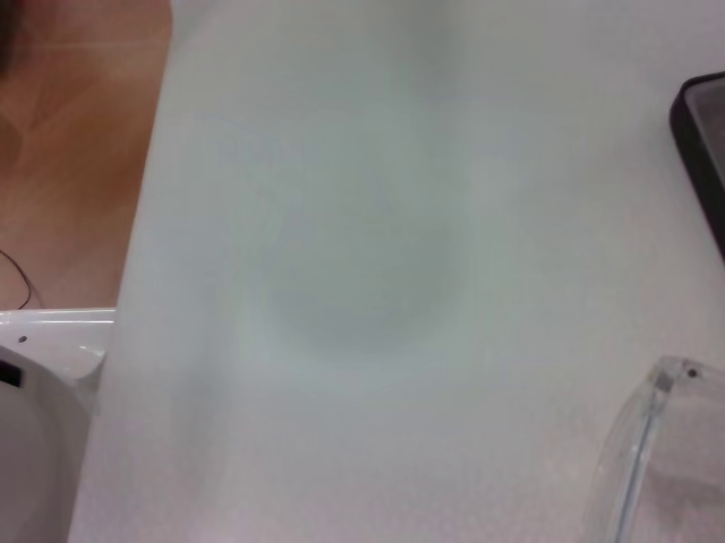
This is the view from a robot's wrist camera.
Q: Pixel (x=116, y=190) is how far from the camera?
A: 1140 millimeters
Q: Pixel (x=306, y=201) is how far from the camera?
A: 260 millimeters
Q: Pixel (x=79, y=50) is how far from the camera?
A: 1247 millimeters
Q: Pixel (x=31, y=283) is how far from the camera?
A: 1089 millimeters
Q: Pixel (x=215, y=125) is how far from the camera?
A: 275 millimeters
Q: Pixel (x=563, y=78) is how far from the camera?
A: 267 millimeters
